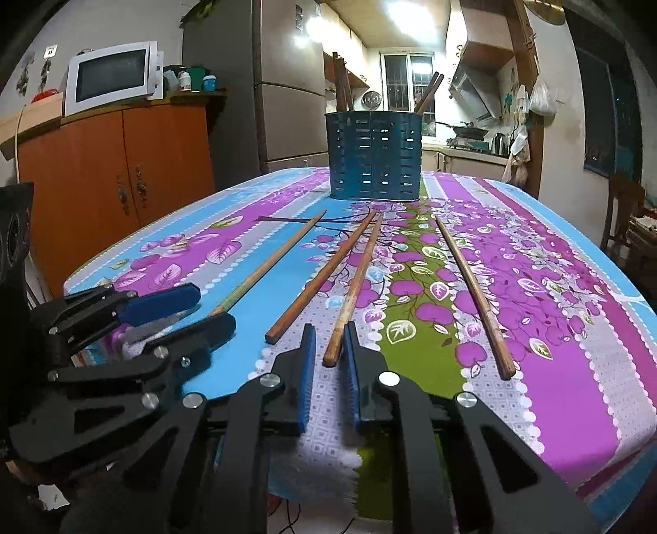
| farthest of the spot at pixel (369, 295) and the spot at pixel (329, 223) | The spot at pixel (329, 223). |
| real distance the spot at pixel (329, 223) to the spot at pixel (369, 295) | 5.9 inches. |
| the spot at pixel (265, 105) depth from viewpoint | 33.0 inches. |
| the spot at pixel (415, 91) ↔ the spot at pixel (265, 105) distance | 122.9 inches. |
